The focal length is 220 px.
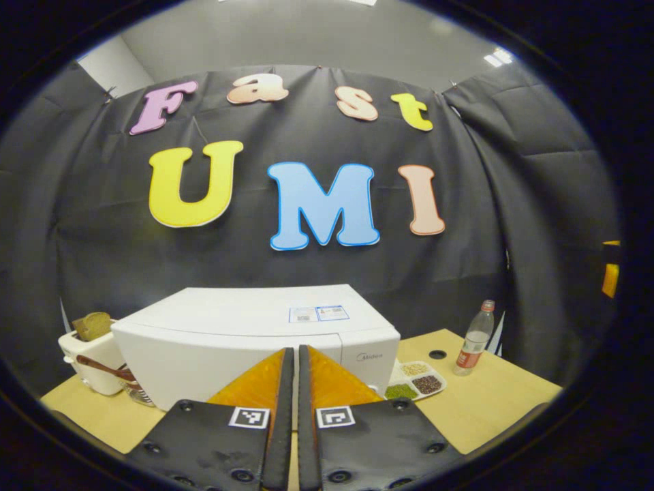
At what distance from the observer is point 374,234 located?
0.73m

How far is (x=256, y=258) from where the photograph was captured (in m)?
0.64

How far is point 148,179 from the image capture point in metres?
0.54

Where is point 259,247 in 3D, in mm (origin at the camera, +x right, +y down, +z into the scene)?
(-205, 6, 645)

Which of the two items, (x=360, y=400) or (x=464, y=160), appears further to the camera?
(x=464, y=160)

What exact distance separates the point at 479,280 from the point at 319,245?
74.8 cm

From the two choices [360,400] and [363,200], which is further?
[363,200]

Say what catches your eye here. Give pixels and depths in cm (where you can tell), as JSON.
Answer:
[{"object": "plastic bottle", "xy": [475, 339]}, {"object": "white microwave", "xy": [242, 338], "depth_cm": 23.7}, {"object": "white toaster", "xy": [90, 351]}]

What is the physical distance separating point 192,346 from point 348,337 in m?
0.20

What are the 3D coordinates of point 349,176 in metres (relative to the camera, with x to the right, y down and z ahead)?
(0.086, -0.275, 0.731)

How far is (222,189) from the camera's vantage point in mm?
613

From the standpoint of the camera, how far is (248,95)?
669 millimetres

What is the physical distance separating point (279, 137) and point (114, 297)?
2.990 feet

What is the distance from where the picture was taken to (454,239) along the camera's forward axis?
0.80m

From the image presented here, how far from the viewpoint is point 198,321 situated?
0.27 metres

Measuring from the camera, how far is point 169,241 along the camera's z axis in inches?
22.06

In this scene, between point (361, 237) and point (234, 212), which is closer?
point (234, 212)

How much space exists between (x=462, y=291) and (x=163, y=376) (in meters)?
1.00
